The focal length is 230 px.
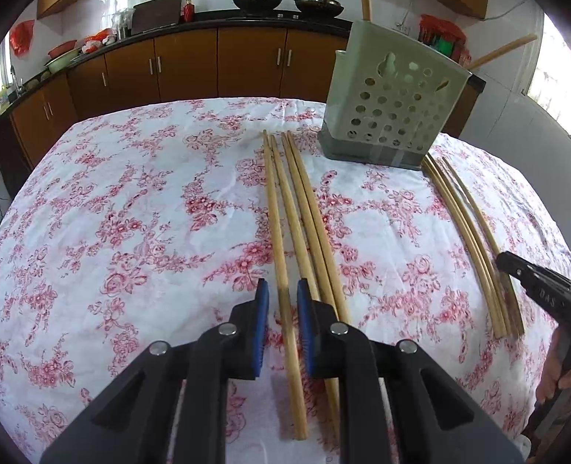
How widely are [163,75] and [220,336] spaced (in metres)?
1.480

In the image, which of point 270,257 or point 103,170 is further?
point 103,170

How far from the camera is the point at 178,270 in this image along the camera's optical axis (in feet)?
0.422

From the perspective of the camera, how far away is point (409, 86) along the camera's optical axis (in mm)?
150

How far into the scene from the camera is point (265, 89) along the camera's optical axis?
115.0cm

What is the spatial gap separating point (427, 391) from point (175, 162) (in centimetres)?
23.6

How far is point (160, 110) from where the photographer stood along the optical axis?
0.262 meters

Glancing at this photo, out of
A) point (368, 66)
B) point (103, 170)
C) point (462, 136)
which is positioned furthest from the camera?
point (462, 136)

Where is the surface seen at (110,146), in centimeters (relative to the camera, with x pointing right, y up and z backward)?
(-21.4, 10.5, -20.3)

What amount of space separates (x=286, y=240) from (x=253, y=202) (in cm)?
4.2

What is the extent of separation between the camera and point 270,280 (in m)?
0.133

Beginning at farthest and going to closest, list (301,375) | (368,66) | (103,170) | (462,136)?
1. (462,136)
2. (103,170)
3. (368,66)
4. (301,375)

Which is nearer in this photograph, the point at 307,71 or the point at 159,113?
the point at 159,113

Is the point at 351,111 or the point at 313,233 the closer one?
the point at 313,233

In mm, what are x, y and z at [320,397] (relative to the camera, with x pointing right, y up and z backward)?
(18, -87, -94)

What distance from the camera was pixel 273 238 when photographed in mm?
149

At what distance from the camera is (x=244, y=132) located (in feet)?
0.758

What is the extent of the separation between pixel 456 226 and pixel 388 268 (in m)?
0.114

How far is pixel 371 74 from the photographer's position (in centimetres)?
14.4

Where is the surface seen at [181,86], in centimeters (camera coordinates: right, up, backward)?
(-61.6, 86.9, -104.1)

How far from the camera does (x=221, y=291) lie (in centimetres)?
12.5

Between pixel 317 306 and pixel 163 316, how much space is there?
0.087 m

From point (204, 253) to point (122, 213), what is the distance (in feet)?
0.278
